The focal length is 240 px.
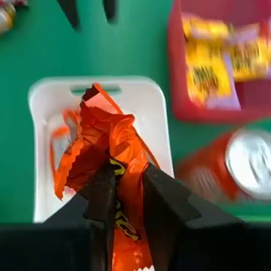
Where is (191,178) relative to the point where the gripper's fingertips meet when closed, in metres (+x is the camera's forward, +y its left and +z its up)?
(0.150, -0.062, -0.026)

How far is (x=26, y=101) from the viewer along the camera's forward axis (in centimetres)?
30.8

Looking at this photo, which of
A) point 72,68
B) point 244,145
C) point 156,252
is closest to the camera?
point 156,252

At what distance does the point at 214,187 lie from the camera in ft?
0.74

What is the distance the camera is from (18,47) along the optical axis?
326 millimetres

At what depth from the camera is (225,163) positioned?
20.9 centimetres

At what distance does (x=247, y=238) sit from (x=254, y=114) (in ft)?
0.95

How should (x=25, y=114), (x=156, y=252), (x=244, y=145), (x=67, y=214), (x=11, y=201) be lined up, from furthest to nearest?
(x=25, y=114) → (x=11, y=201) → (x=244, y=145) → (x=156, y=252) → (x=67, y=214)

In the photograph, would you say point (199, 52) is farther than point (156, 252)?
Yes

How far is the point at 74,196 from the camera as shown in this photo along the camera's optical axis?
0.230 ft

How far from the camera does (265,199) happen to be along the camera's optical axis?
0.21 m

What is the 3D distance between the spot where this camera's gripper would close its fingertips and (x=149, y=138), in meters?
0.18

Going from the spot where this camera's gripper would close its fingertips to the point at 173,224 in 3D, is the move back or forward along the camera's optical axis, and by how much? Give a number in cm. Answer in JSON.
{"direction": "back", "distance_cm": 4.3}

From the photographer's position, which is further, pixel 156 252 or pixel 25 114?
pixel 25 114

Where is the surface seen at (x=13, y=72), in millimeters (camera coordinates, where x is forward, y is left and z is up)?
(315, 168, 87)

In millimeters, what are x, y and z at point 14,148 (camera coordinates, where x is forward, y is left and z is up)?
(288, 152, -17)

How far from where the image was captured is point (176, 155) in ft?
1.08

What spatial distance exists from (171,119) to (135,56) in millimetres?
108

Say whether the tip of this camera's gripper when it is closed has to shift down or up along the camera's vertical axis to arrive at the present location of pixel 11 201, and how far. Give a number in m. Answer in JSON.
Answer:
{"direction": "down", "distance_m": 0.061}

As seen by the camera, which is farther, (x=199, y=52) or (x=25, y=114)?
(x=199, y=52)

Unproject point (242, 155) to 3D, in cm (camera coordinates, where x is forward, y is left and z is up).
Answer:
(21.2, -8.5, -1.6)

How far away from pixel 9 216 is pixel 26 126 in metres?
0.11

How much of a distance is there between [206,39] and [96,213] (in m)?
0.34

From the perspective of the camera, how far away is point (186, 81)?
29.0 cm

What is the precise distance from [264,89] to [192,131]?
10.4cm

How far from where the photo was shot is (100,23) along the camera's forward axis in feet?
1.20

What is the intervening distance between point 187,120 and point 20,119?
222 millimetres
